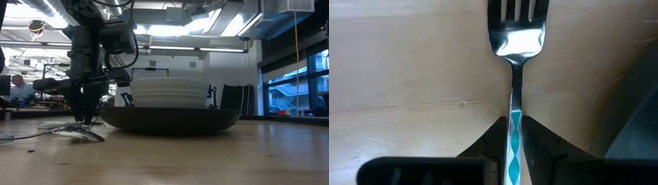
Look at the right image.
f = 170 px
- Estimate the left/right move needed to align the gripper with the turquoise-patterned handle seen at x=514, y=126. [cm]
- 0.3 centimeters to the right
